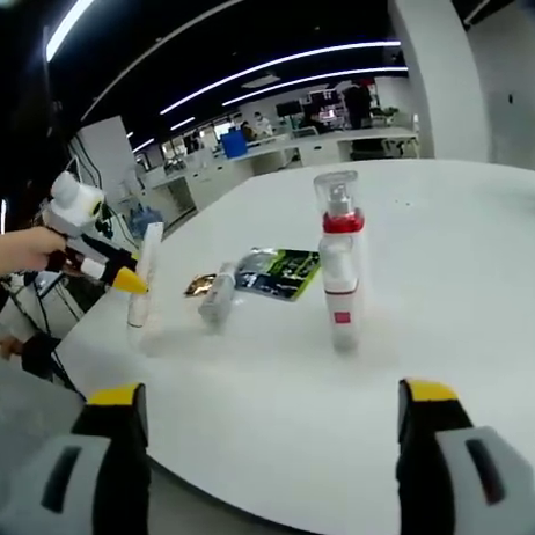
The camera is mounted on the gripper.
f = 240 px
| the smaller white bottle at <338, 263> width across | 2.7 centimetres |
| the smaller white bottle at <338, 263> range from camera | 19.1 centimetres |
